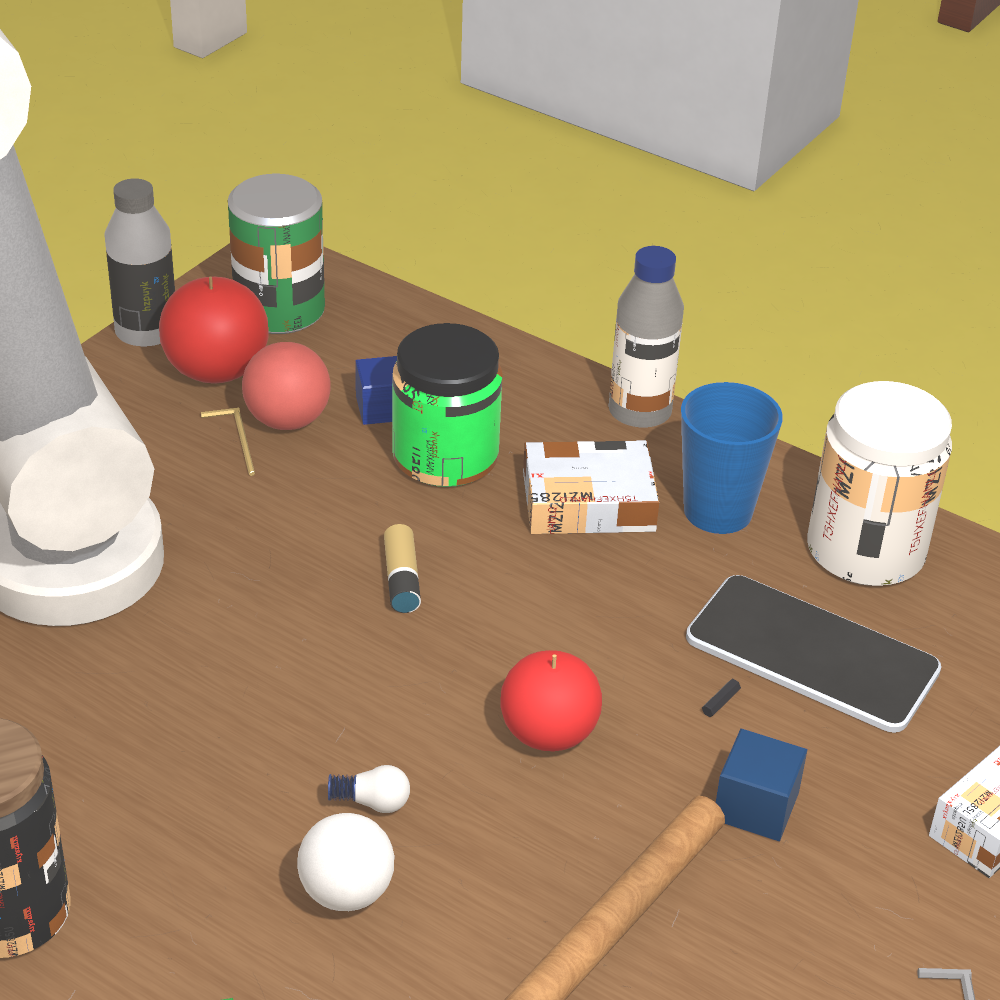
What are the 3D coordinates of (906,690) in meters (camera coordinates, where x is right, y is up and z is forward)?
(0.270, -0.126, 1.333)

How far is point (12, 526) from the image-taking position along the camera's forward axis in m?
1.355

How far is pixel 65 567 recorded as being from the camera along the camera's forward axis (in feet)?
4.448

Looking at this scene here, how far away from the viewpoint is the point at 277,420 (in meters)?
1.501

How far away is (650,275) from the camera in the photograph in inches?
57.96

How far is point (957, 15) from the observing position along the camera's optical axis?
3701 millimetres

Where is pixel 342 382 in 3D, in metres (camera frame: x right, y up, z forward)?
(-0.124, 0.092, 1.581)

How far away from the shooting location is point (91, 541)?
1333 millimetres

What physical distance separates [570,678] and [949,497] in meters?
1.537

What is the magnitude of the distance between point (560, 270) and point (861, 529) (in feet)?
5.675

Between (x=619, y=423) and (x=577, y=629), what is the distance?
0.233 metres

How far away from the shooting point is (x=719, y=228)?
3173 mm

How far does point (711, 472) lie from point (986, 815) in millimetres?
325

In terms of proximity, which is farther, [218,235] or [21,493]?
[218,235]

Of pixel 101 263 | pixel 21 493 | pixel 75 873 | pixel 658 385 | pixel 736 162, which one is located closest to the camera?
pixel 75 873

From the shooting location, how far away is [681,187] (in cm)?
326.3

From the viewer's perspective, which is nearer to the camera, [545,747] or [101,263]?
[545,747]
